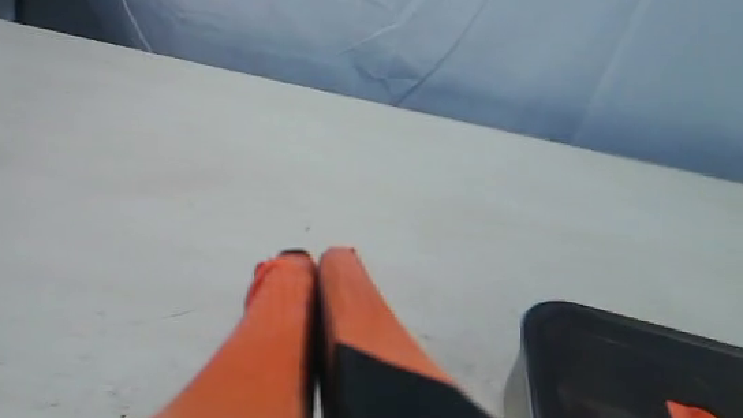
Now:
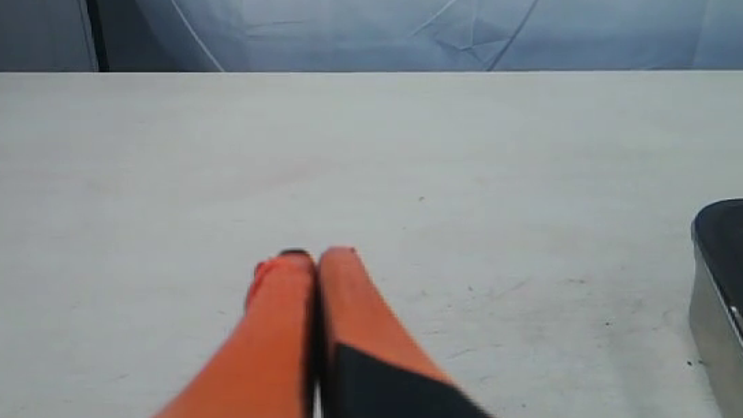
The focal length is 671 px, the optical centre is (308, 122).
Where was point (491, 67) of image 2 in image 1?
[398, 102]
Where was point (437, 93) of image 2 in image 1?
[344, 121]
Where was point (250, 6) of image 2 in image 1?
out of view
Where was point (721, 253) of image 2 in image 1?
[541, 351]
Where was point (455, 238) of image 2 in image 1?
hidden
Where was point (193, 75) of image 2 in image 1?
[114, 49]
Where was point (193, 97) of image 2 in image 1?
[110, 74]
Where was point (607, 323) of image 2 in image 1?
hidden
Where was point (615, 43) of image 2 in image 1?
[510, 104]
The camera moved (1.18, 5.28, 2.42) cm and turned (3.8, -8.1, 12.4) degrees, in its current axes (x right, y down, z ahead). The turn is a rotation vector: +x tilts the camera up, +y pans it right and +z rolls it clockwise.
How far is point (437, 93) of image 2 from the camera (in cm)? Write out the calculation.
In image 1: (344, 121)
Lens distortion: small
Without the rotation = (344, 121) rotated by (-3.8, 8.1, -12.4) degrees = (444, 147)
Shift in y = 147 - 93 = 54 px
Pixels from centre = 147 - 122 = 25 px
Depth = (focal length * move down - pixels from centre * move ahead) / shift = (671 * 5.28 - 25 * 2.42) / 54 = (3542.88 - 60.5) / 54 = 3482.38 / 54 = 64.5 cm
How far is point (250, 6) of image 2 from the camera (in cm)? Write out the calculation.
In image 1: out of view, so can't triangulate
Depth by eye ~ 73.1 cm
